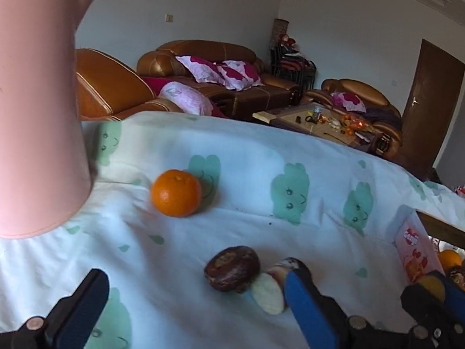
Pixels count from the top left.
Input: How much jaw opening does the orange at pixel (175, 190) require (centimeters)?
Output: 4.5 cm
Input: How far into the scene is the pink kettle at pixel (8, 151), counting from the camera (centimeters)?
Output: 14.4 cm
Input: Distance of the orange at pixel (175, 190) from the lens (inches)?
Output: 8.5 in
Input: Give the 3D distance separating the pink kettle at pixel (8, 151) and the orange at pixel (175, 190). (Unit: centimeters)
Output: 14.5 cm
